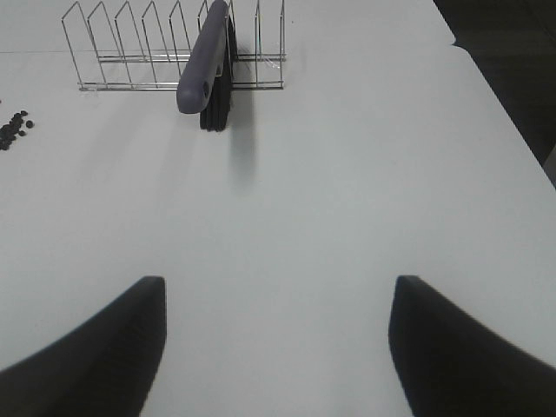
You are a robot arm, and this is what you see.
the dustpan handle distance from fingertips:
0.37 m
